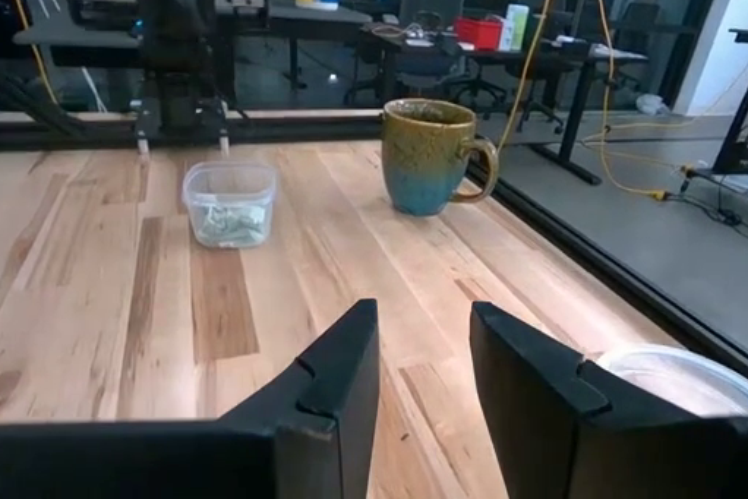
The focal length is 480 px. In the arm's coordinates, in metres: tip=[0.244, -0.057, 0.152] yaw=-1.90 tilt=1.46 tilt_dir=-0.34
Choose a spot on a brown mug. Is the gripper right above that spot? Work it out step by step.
Brown mug: pixel (432, 157)
Going straight down, the gripper lands: below the image
Offset right in the image ≈ 0.042 m
Offset up in the image ≈ 0.384 m
Image right, in the arm's axes = (cos(yaw), sin(yaw)) = (cos(-1.90), sin(-1.90)) = (-0.323, -0.946)
Image up, in the arm's axes = (-sin(yaw), cos(yaw)) = (0.946, -0.323)
Move = offset right × image right + offset up × image up = 0.042 × (-0.323, -0.946) + 0.384 × (0.946, -0.323) = (0.350, -0.164) m
New position = tip + move = (0.244, -0.057) + (0.350, -0.164) = (0.594, -0.221) m
Distance to move = √(0.350² + (-0.164)²) = 0.387 m
Lined up (within 0.02 m)? 0.387 ≥ 0.02, so no
